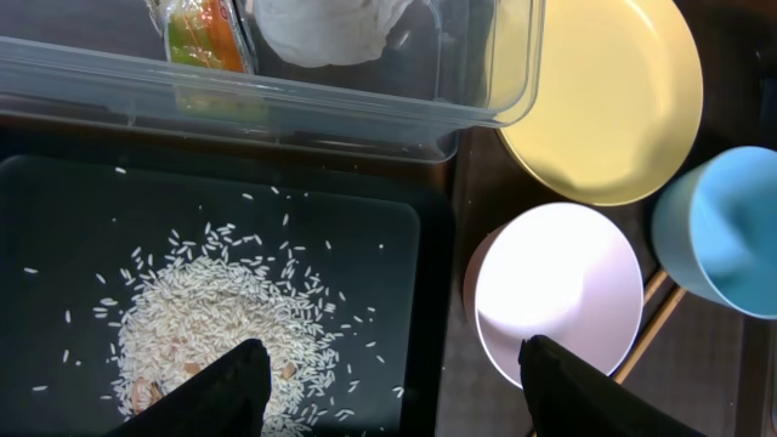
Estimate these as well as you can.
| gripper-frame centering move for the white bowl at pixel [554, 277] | 11.9 centimetres right; 9.3 centimetres down |
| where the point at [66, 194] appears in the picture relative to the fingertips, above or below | Above |
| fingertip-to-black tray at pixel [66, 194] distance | 22.8 centimetres |
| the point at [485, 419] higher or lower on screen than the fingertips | Lower |
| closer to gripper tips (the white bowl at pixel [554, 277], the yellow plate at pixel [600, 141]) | The white bowl |
